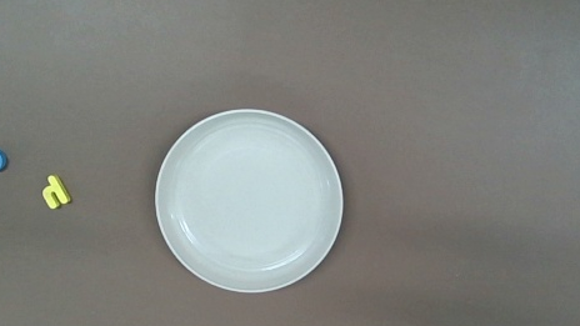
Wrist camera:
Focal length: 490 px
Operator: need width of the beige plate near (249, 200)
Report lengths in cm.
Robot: Close to 20.0 cm.
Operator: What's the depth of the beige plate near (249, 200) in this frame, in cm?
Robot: The depth is 53.3 cm.
